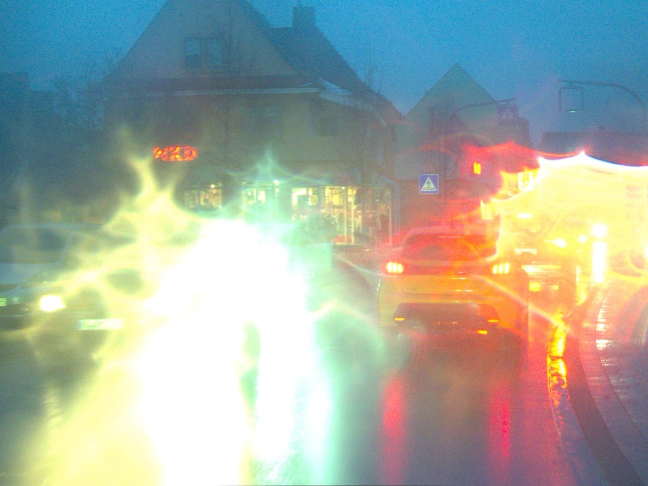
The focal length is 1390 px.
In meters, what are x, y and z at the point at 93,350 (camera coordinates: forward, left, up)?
(15.16, 2.51, -1.17)

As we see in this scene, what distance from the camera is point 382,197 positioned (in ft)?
176

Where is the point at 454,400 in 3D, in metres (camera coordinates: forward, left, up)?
(15.59, -1.46, -1.76)

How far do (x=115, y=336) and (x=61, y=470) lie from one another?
260 inches

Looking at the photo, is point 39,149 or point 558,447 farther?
point 39,149

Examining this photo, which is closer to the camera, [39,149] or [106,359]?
[106,359]

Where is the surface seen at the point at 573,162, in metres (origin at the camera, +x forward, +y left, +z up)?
(45.74, -8.22, 2.64)

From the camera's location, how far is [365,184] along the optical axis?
5353 cm

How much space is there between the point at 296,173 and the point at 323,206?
2032 mm

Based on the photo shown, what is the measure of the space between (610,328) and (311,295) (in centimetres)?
1487

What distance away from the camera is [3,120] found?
98.4 feet

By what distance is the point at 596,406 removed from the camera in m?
11.2

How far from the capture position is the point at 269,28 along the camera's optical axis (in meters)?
60.7

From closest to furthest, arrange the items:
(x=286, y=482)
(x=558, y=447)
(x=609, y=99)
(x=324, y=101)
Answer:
(x=286, y=482)
(x=558, y=447)
(x=609, y=99)
(x=324, y=101)

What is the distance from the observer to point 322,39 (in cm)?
7193

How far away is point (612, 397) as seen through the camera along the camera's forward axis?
11.7 meters

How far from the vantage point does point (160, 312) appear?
1517 cm

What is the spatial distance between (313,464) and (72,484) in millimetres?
1497

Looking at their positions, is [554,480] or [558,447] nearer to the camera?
[554,480]

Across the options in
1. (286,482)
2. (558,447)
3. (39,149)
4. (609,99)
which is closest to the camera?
(286,482)

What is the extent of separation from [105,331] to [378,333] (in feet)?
9.99

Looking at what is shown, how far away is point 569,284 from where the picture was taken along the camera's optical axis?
26.4 metres

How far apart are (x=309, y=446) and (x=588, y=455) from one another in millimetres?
1837
